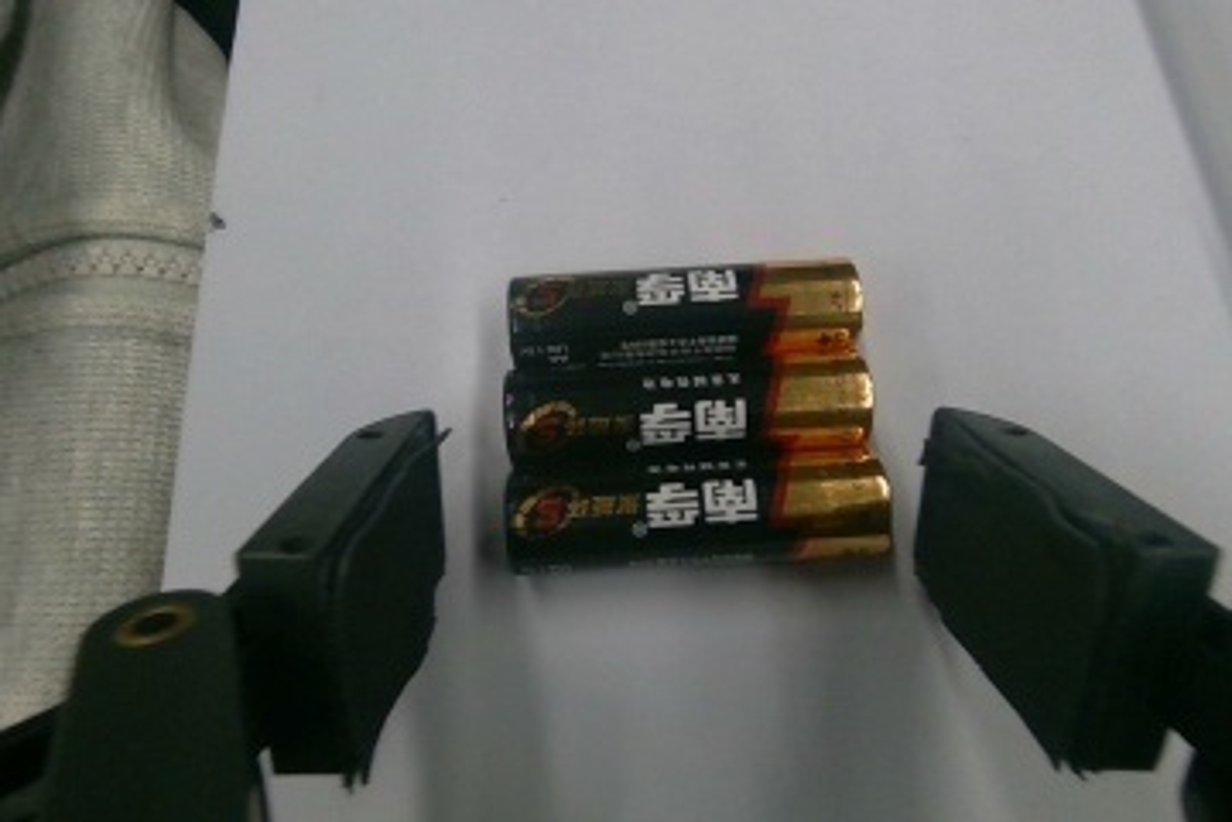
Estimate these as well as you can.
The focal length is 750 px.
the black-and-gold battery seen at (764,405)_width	1.1 cm
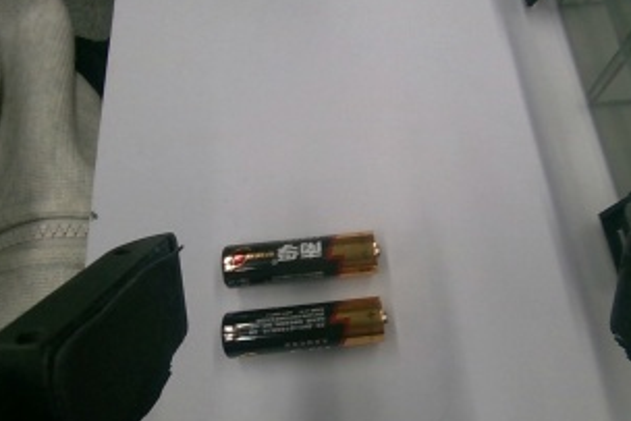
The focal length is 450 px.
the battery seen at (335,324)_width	1.4 cm
